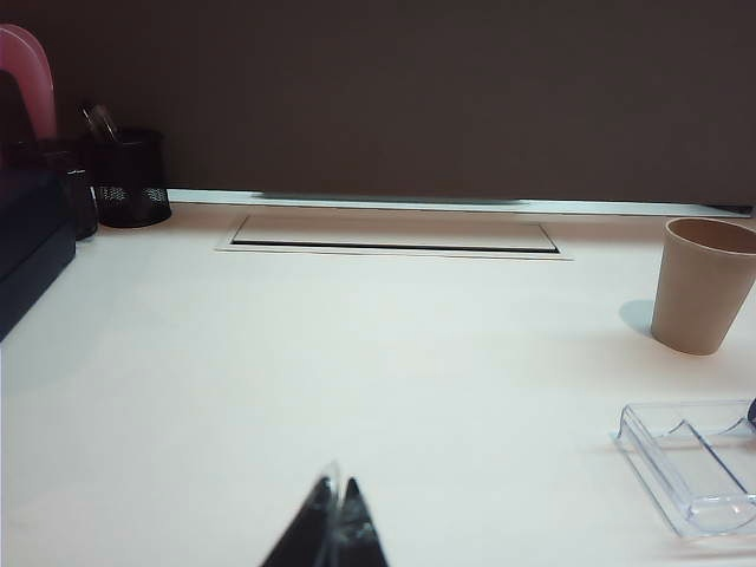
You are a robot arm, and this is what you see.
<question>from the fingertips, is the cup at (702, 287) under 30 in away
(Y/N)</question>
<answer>Y</answer>
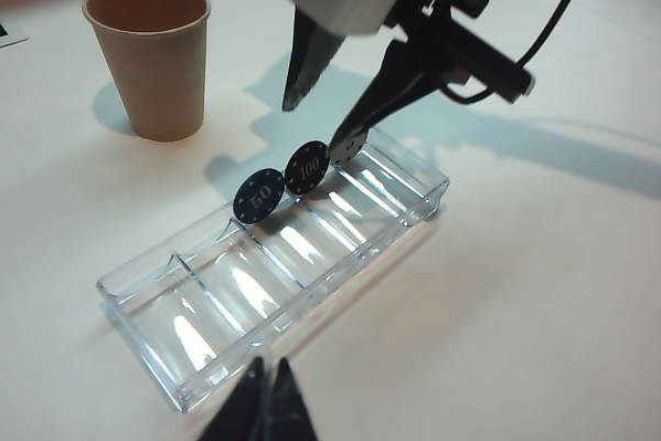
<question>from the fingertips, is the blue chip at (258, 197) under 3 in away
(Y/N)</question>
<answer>N</answer>
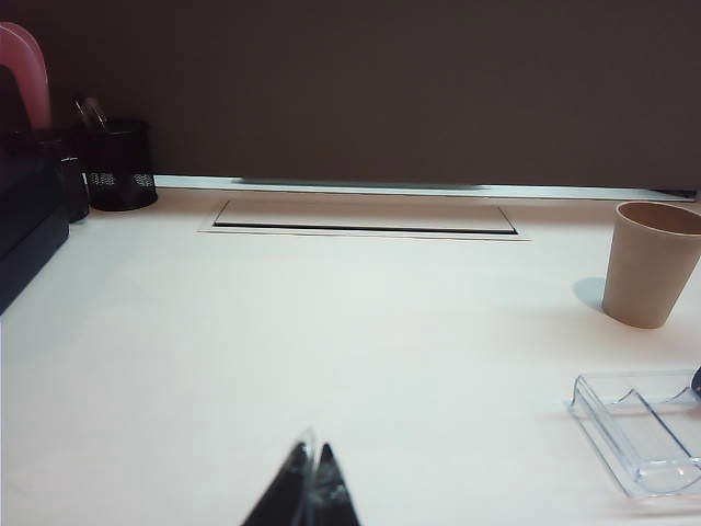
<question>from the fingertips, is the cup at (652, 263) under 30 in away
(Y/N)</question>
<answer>Y</answer>
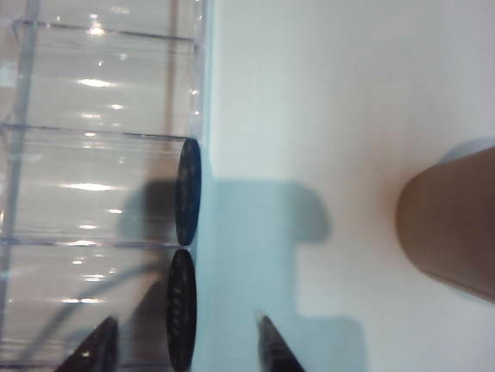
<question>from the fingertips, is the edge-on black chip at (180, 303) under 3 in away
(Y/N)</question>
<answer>Y</answer>
